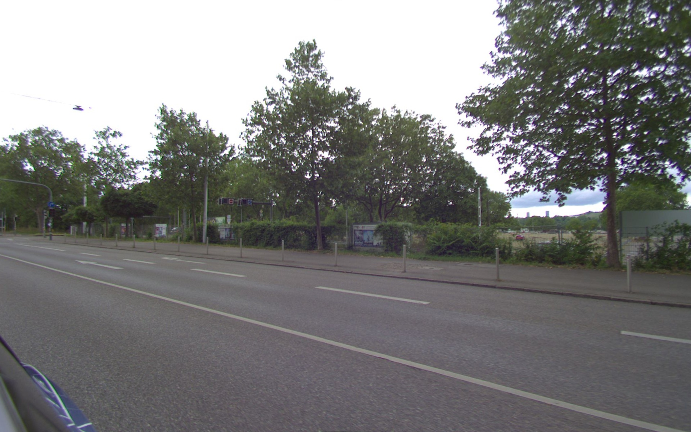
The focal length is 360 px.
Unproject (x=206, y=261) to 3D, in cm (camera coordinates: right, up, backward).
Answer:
(-614, -211, -1650)

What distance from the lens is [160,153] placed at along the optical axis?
87.9 ft

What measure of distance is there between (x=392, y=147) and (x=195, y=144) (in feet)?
68.9

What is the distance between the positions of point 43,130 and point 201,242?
4907 centimetres

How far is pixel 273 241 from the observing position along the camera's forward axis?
23.3 metres

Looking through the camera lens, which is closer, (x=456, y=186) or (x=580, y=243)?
(x=580, y=243)

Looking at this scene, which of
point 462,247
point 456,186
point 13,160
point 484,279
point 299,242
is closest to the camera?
point 484,279

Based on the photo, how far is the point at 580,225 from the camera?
13527 mm

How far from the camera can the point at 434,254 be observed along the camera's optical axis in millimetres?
16244

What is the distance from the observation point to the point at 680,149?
32.5 ft

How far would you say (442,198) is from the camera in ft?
106

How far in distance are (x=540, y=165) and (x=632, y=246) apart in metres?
3.97

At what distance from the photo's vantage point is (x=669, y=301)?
763 cm

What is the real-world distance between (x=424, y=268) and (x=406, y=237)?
15.2ft

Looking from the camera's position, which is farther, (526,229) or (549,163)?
(526,229)

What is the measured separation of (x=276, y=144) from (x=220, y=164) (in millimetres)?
9669

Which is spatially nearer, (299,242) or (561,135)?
(561,135)

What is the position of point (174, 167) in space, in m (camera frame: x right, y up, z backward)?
(-11.48, 3.18, -24.93)

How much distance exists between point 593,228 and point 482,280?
232 inches

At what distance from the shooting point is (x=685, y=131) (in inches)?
387

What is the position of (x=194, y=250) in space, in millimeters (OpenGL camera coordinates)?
(-9162, -2204, -22665)

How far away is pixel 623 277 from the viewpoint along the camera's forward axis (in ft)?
34.2

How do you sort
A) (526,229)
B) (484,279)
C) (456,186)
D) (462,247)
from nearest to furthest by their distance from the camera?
(484,279) → (526,229) → (462,247) → (456,186)
